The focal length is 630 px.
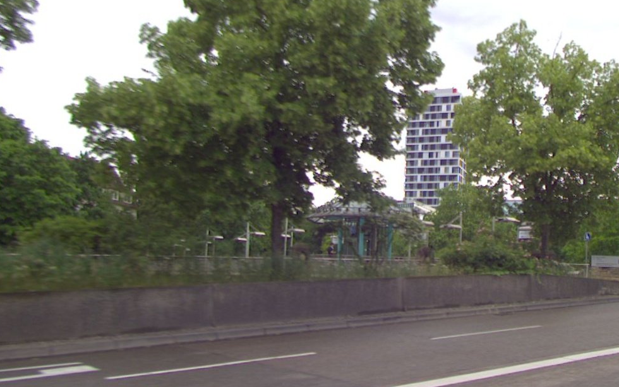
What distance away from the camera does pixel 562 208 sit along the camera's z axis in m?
21.3

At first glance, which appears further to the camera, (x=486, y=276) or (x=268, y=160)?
(x=486, y=276)

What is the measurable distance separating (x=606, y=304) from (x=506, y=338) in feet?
29.1

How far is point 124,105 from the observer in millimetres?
12448

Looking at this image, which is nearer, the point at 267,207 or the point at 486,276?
the point at 267,207

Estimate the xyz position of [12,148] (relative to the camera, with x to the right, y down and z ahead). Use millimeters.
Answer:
(-31652, -4534, 72165)

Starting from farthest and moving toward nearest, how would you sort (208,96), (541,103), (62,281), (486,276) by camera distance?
1. (541,103)
2. (486,276)
3. (208,96)
4. (62,281)

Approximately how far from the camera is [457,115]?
23891 mm

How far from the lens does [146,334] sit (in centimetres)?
1151

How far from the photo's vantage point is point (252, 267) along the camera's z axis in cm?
1394

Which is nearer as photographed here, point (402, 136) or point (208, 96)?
point (208, 96)

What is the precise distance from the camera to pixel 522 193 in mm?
19040

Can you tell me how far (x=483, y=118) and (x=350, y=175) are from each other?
811 centimetres

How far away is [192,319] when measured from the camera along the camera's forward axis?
1251cm

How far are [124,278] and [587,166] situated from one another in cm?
1301

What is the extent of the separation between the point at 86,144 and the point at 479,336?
851 centimetres

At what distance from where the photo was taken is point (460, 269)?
57.0 ft

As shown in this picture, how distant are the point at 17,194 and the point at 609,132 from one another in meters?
62.6

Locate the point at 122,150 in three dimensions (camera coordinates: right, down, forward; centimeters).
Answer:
(-371, -81, 1324)

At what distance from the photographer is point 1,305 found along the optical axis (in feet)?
35.8

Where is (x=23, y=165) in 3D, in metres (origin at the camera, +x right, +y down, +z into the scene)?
(-28.45, -2.64, 67.11)

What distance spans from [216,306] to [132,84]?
439 cm

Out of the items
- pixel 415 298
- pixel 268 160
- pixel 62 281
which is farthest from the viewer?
pixel 415 298
